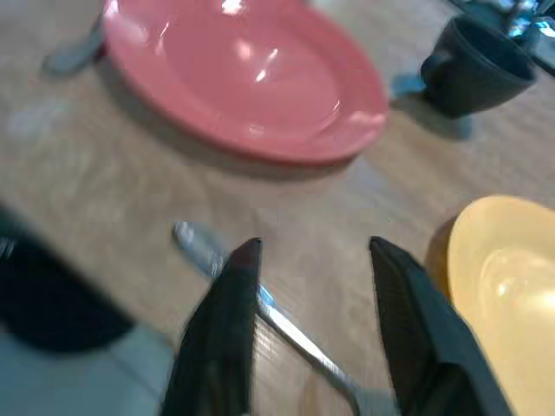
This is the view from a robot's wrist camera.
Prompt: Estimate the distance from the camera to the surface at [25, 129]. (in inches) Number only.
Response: 6.8

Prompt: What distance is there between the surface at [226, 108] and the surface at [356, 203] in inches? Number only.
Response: 4.0

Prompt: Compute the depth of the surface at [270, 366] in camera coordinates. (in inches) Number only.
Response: 6.0

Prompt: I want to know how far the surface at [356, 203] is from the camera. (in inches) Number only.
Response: 8.9

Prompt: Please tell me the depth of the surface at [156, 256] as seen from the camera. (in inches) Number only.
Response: 6.4

